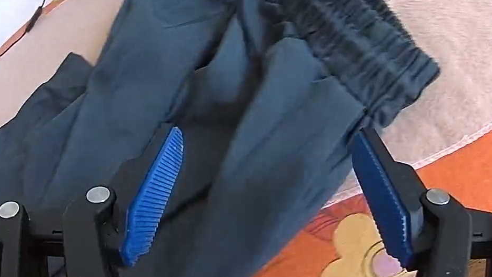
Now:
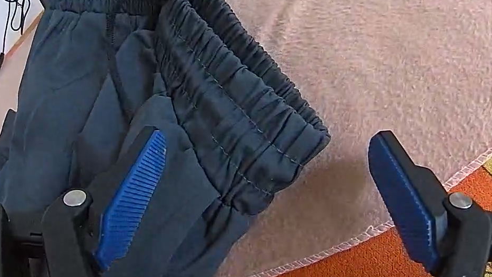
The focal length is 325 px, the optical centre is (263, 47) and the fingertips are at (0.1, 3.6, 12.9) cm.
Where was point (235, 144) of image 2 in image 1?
[377, 70]
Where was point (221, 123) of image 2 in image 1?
[362, 56]
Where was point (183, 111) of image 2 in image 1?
[321, 49]
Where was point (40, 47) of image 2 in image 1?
out of view
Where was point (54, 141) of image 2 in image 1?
[160, 74]
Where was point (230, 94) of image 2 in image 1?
[369, 36]
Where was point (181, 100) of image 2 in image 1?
[318, 41]
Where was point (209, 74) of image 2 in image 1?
[349, 22]
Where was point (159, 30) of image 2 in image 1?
out of view
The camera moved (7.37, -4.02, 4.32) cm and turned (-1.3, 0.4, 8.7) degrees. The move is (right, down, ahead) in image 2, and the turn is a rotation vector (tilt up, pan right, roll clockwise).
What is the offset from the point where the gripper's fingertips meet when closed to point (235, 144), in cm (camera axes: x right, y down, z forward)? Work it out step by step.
In image 1: (377, 70)
Lens distortion: small
Without the rotation = (377, 70) rotated by (1.3, -0.4, -8.7) degrees = (376, 45)
Shift in x = 376 − 235 = 141 px
Pixels from centre = 376 − 263 = 113 px
Depth = (focal length × move right − pixels from centre × move ahead) ÷ shift = (325 × 7.37 − 113 × 4.32) ÷ 141 = (2395.25 − 488.16) ÷ 141 = 1907.09 ÷ 141 = 13.5 cm
Right of the camera ≈ -1.2 cm
Down from the camera ≈ 4.2 cm
From the fingertips = (right, down, depth) − fingertips = (-1.2, 4.2, 13.5) − (0.1, 3.6, 12.9) = (-1.3, 0.6, 0.6) cm
Would closing now pinch that exact spot? yes
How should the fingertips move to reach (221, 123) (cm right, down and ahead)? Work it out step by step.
In image 1: (362, 56)
Lens distortion: small
Without the rotation = (362, 56) rotated by (1.3, -0.4, -8.7) degrees = (359, 34)
Shift in x = 359 − 221 = 138 px
Pixels from centre = 359 − 263 = 96 px
Depth = (focal length × move right − pixels from centre × move ahead) ÷ shift = (325 × 7.37 − 96 × 4.32) ÷ 138 = (2395.25 − 414.72) ÷ 138 = 1980.53 ÷ 138 = 14.4 cm
Right of the camera = (x − centre x) × depth ÷ focal length = (221 − 263) × 14.4 ÷ 325 = -1.9 cm
Down from the camera = (y − centre y) × depth ÷ focal length = (123 − 47) × 14.4 ÷ 325 = 3.4 cm
From the fingertips = (right, down, depth) − fingertips = (-1.9, 3.4, 14.4) − (0.1, 3.6, 12.9) = (-2.0, -0.2, 1.5) cm
Would closing now pinch that exact spot? maybe
